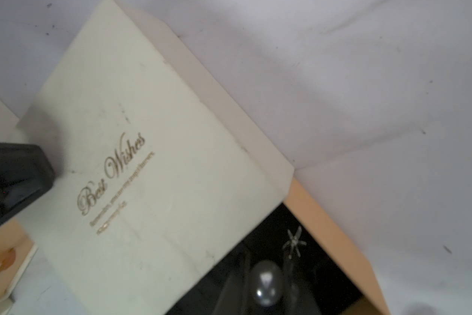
how far is the hand from the pearl earring @ (x=266, y=285) at the finger tips
I need it in millimetres. Reply in plain English.
I'd put it at 8 millimeters.

